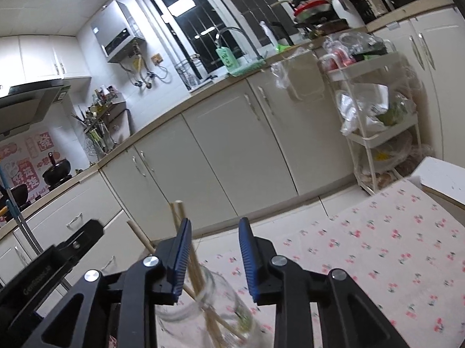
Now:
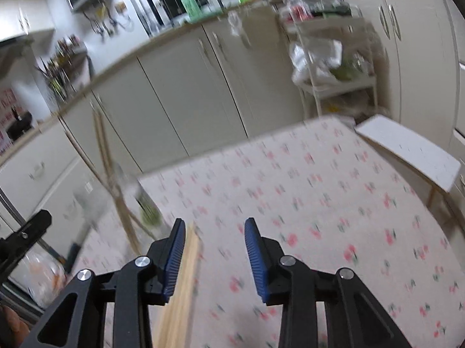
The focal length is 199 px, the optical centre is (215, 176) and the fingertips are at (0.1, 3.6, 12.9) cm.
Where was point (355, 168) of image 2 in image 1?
[437, 237]
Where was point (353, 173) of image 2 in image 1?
[436, 243]
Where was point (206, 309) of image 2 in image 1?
out of view
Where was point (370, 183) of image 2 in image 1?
[451, 252]
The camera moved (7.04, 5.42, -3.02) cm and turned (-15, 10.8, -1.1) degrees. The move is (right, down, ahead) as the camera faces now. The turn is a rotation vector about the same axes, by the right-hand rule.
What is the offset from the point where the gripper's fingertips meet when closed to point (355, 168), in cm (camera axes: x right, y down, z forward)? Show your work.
Match in image 1: (437, 237)
Lens distortion: too large to triangulate
Depth ≈ 21.0 cm
Right of the camera ≈ 18.1 cm
Down from the camera ≈ -1.0 cm
Offset = (right, down, depth) − fingertips = (18.1, -1.0, 21.0) − (0.1, 3.6, 12.9) = (18.0, -4.6, 8.1) cm
If I closed now, would that point be between the fingertips? no
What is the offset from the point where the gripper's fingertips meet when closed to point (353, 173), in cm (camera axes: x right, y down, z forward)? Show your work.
Match in image 1: (436, 243)
Lens distortion: too large to triangulate
Depth ≈ 20.6 cm
Right of the camera ≈ 17.4 cm
Down from the camera ≈ -0.3 cm
Offset = (right, down, depth) − fingertips = (17.4, -0.3, 20.6) − (0.1, 3.6, 12.9) = (17.3, -3.9, 7.7) cm
If I closed now, would that point be between the fingertips? no
